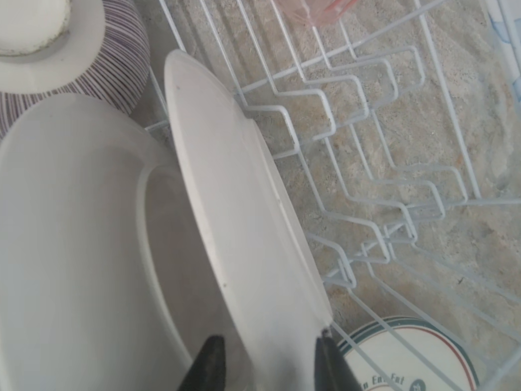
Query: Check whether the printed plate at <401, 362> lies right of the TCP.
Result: Yep
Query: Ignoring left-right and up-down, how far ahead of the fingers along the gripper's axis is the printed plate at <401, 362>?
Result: 0.126 meters
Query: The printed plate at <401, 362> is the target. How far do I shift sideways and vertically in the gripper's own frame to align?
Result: Right: 0.118 meters / down: 0.188 meters
